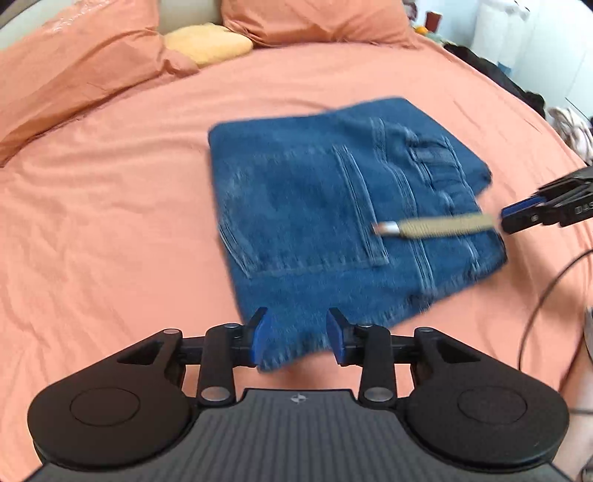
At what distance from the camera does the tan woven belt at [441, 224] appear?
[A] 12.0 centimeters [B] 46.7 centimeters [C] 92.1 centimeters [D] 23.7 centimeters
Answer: [D] 23.7 centimeters
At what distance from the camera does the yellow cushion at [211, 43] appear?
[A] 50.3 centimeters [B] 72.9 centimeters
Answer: [A] 50.3 centimeters
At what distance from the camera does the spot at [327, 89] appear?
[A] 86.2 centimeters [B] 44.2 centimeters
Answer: [B] 44.2 centimeters
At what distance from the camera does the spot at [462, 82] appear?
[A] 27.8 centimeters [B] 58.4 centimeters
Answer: [B] 58.4 centimeters
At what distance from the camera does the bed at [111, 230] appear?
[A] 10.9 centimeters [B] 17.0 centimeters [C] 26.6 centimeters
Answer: [C] 26.6 centimeters
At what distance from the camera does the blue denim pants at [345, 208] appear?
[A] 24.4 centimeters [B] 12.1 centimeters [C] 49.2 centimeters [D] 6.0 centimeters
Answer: [A] 24.4 centimeters
